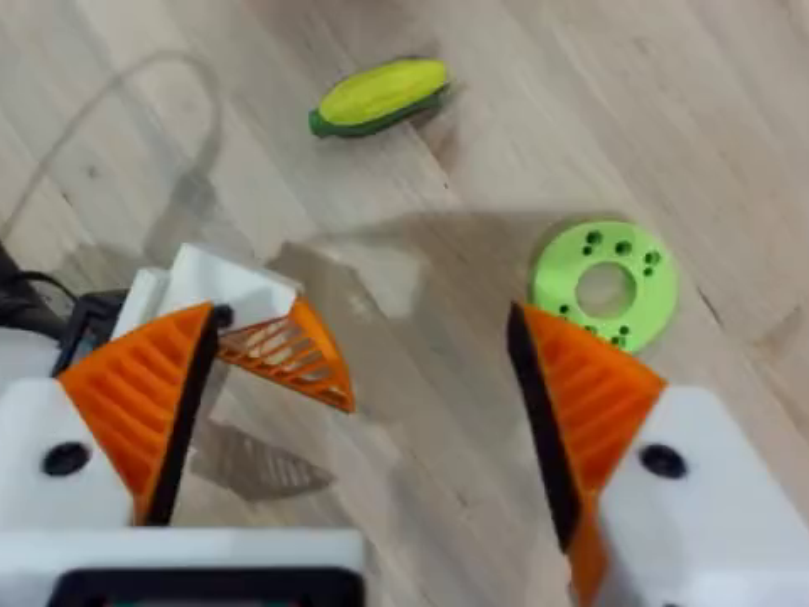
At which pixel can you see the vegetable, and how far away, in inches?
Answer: <383, 95>, 15.3 in
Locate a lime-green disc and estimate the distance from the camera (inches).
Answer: <602, 285>, 16.3 in
